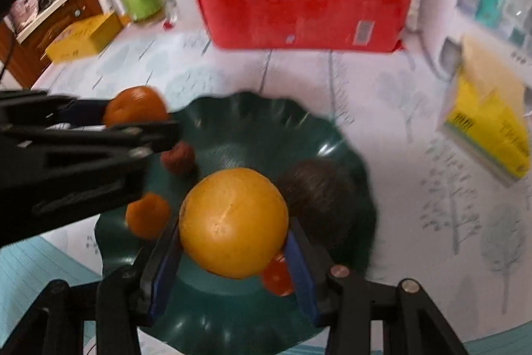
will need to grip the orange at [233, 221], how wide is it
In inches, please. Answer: About 1.9 in.
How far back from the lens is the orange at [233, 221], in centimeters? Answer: The camera is 9.6 cm from the orange at [233, 221].
